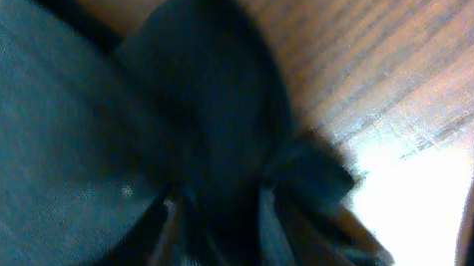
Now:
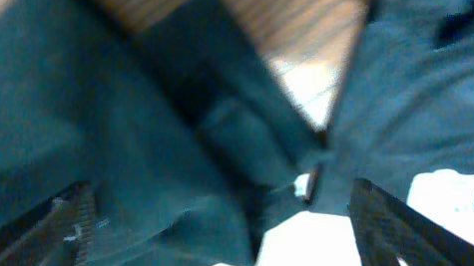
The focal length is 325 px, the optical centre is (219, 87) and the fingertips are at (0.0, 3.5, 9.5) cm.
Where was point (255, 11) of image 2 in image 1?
[362, 7]
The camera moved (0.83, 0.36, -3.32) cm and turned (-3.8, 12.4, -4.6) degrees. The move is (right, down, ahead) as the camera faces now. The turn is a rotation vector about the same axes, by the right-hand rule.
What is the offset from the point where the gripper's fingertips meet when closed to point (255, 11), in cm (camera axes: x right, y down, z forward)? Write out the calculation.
Same point in image 1: (362, 7)
Lens distortion: small
With the camera's turn undone = (362, 7) rotated by (3.8, -12.4, 4.6) degrees = (292, -1)
Parallax in x = 292 - 255 = 37 px
Pixels from centre = 292 - 219 = 73 px
Depth = (focal length * move right - pixels from centre * move ahead) / parallax = (325 * 0.83 - 73 * (-3.32)) / 37 = (269.75 - (-242.36)) / 37 = 512.11 / 37 = 13.8 cm
Right of the camera = (x - centre x) * depth / focal length = (255 - 219) * 13.8 / 325 = 1.5 cm
Down from the camera = (y - centre y) * depth / focal length = (11 - 87) * 13.8 / 325 = -3.2 cm
Offset = (right, down, depth) - fingertips = (1.5, -3.2, 13.8) - (0.0, 3.5, 9.5) = (1.5, -6.7, 4.3) cm
Is that point where the fingertips would close? no
